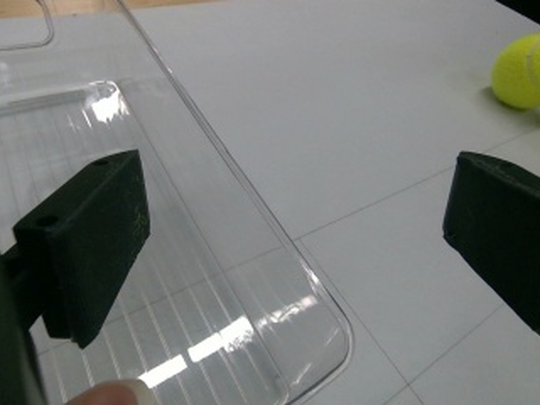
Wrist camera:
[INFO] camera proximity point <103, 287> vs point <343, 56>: point <103, 287>
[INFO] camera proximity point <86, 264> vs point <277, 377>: point <86, 264>
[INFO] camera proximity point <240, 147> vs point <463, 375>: point <463, 375>
